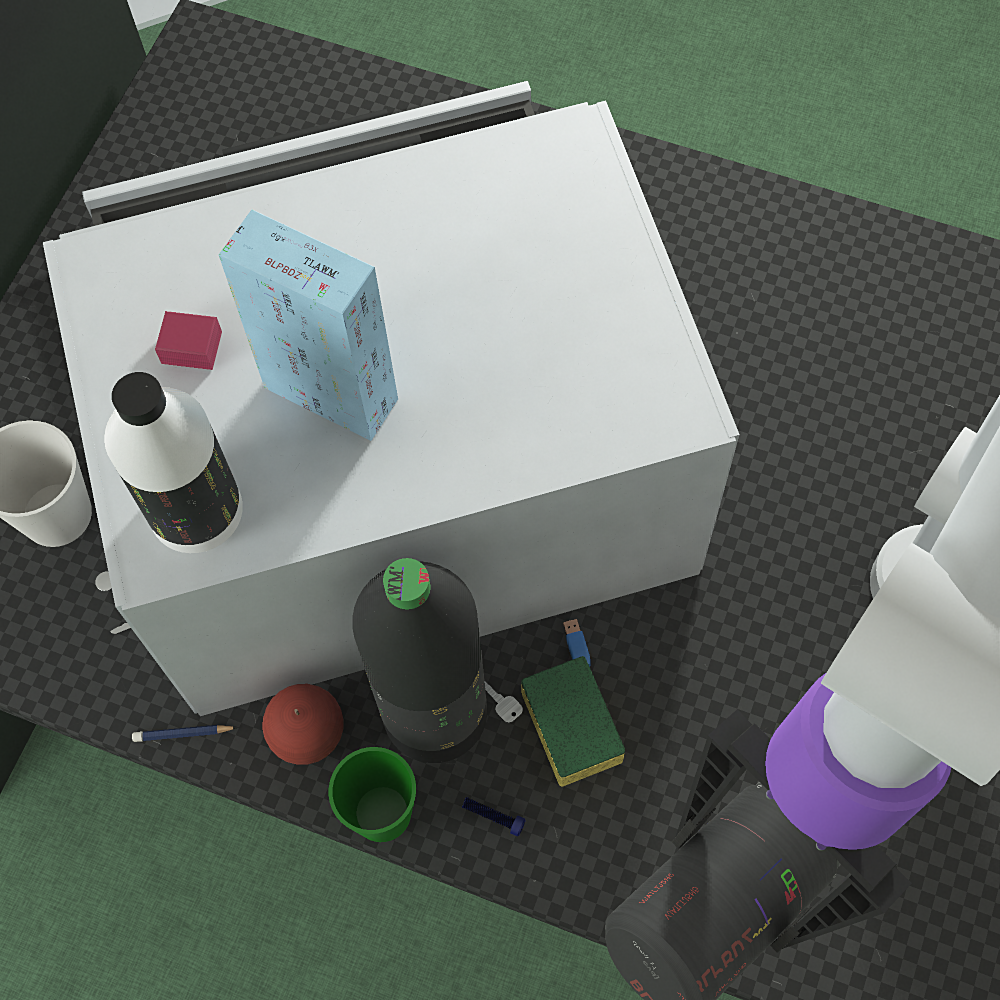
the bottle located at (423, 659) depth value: 1.031 metres
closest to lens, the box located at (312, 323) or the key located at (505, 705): the box
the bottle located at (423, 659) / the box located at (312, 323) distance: 0.242 metres
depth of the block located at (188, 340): 1.093 metres
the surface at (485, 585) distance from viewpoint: 1.192 metres
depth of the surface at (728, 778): 0.780 metres
